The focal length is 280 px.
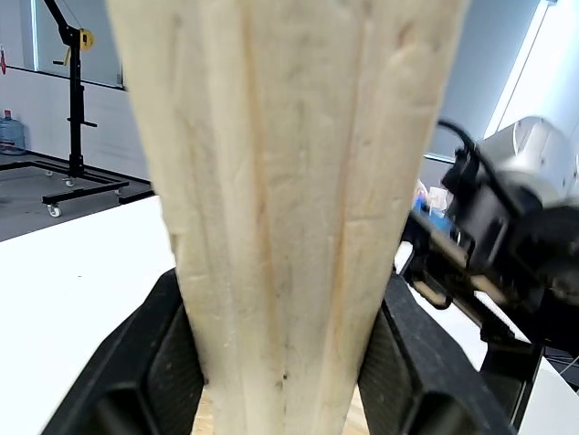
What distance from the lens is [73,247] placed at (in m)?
0.36

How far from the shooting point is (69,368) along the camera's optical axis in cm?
20.4

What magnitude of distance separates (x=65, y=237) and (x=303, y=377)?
43.6 cm

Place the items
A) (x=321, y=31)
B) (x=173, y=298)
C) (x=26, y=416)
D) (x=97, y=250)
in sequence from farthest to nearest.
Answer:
(x=97, y=250) → (x=26, y=416) → (x=173, y=298) → (x=321, y=31)

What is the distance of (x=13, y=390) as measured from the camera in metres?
0.18

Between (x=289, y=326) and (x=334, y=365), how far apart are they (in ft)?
0.06

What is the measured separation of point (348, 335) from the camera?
63mm

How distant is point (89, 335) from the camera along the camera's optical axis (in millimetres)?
236

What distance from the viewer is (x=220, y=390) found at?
0.07m

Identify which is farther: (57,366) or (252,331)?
(57,366)

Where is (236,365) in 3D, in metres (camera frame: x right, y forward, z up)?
(-0.013, 0.066, -0.036)

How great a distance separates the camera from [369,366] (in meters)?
0.07

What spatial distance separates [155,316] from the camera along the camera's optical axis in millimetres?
60

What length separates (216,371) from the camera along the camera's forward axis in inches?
2.68

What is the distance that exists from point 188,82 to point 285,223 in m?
0.03

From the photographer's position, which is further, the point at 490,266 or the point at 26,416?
the point at 26,416

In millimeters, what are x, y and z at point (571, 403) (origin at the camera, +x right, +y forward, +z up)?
(309, 282, -203)

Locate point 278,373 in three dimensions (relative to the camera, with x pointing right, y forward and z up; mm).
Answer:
(-3, 66, -39)

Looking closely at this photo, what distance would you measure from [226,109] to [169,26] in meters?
0.01

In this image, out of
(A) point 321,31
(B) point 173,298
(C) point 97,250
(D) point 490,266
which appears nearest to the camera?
(A) point 321,31

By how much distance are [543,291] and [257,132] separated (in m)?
0.16

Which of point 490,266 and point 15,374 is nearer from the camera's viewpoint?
point 490,266
